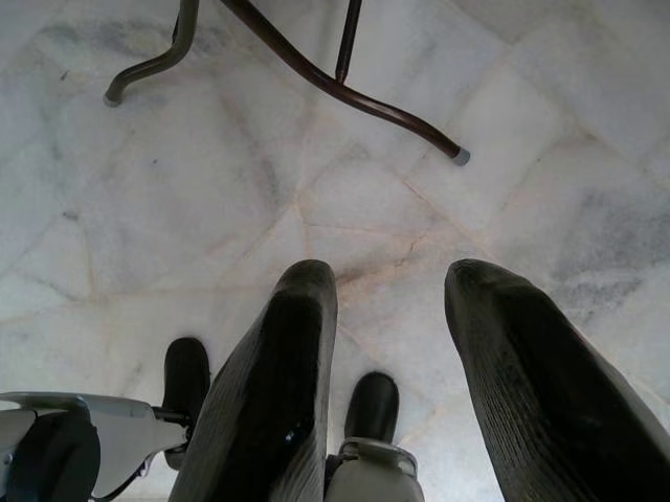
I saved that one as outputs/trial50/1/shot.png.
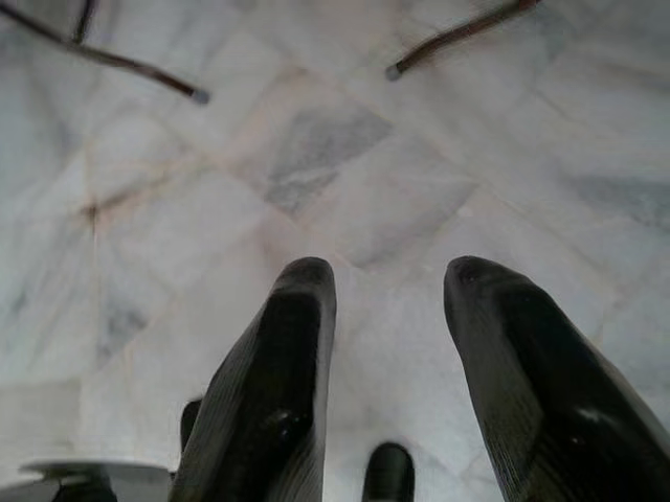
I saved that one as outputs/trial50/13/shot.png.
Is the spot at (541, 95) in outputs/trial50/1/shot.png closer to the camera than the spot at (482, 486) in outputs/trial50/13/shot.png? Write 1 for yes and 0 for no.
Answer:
0
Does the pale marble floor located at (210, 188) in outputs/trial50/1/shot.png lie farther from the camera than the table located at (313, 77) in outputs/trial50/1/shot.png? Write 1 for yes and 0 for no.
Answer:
1
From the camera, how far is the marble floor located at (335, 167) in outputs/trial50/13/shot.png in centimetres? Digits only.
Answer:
76.7
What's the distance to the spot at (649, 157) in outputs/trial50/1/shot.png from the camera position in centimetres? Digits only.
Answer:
66.4
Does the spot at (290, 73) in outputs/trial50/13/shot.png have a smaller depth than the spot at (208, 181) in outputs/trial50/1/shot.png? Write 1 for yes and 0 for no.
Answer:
0
